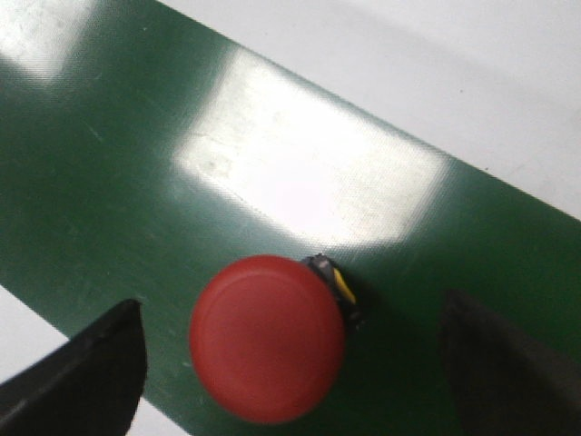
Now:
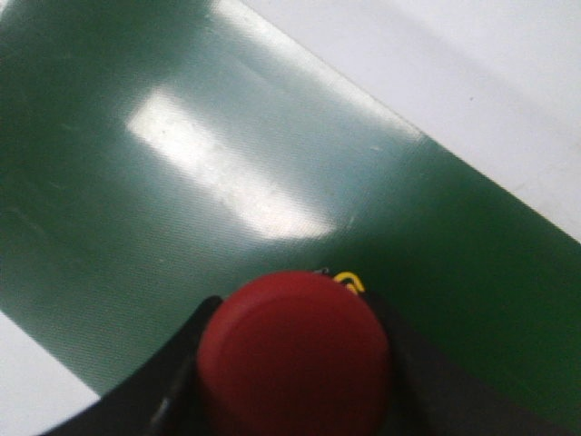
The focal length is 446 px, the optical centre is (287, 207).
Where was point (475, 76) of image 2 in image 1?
[462, 69]
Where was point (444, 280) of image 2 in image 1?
[430, 262]
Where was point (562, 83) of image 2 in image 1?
[550, 61]
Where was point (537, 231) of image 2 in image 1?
[515, 206]
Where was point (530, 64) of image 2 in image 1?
[515, 49]
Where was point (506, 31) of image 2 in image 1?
[487, 21]
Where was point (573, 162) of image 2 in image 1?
[571, 136]
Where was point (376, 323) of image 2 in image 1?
on the gripper
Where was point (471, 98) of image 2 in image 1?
[460, 90]
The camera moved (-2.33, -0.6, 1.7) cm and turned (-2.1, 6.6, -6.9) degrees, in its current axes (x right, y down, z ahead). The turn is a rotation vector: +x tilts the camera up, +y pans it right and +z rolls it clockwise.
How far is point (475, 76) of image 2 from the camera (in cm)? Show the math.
In image 1: (462, 69)
Lens distortion: small
Without the rotation = (462, 69) rotated by (2.1, -6.6, 6.9) degrees = (422, 75)
Parallax in x = 422 − 475 = -53 px
Pixels from centre = 422 − 287 = 135 px
Depth = (focal length × move right − pixels from centre × move ahead) / parallax = (446 × (-2.33) − 135 × 1.7) / (-53) = (-1039.18 − 229.5) / (-53) = -1268.68 / (-53) = 23.9 cm
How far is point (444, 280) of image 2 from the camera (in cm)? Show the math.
In image 1: (430, 262)
Lens distortion: small
Without the rotation = (430, 262) rotated by (2.1, -6.6, 6.9) degrees = (368, 257)
Parallax in x = 368 − 444 = -76 px
Pixels from centre = 368 − 287 = 81 px
Depth = (focal length × move right − pixels from centre × move ahead) / parallax = (446 × (-2.33) − 81 × 1.7) / (-76) = (-1039.18 − 137.7) / (-76) = -1176.88 / (-76) = 15.5 cm
